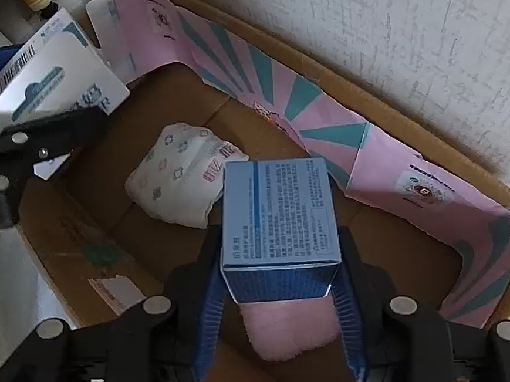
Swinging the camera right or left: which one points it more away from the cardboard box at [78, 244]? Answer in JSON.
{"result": "right"}
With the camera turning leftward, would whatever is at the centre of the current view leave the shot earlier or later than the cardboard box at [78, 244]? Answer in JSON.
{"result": "earlier"}
